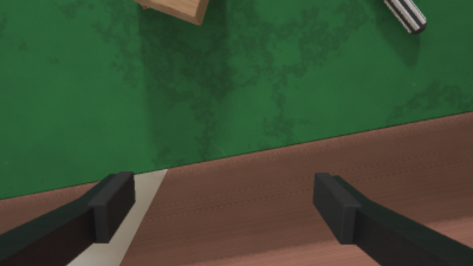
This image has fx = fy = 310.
(1) sideways move needed to align with the point at (15, 194)? [meters] Just the number. Use signs: + is left.
Solution: +0.195
(2) What two moves in the plane perpendicular to the gripper's axis would put the TCP in line with the point at (86, 109)? [meters] Just the number. Positive means left and down.
Solution: (+0.119, -0.021)
(3) In the gripper frame, how far must I translate up or down so I'm aligned with the point at (15, 194)? [meters] Just the number. Positive means down.
Solution: +0.059
(4) Please estimate how far the point at (15, 194) lies ahead of the gripper tips along its pointing axis. [meters] Just the number.
Solution: 0.136
(5) Please tell me the depth of the point at (86, 109) as seen from the camera. [meters] Just the number.
Solution: 0.274
